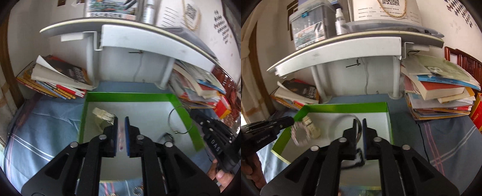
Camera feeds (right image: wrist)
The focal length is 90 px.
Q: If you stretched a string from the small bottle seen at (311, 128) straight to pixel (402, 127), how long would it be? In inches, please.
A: roughly 10.1 in
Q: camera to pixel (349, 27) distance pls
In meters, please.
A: roughly 0.147 m
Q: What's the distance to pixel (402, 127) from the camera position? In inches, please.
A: roughly 9.5 in
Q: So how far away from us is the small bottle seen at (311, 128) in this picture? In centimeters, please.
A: roughly 22.1 cm
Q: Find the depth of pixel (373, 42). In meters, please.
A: roughly 0.106 m
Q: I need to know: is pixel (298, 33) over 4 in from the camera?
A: yes
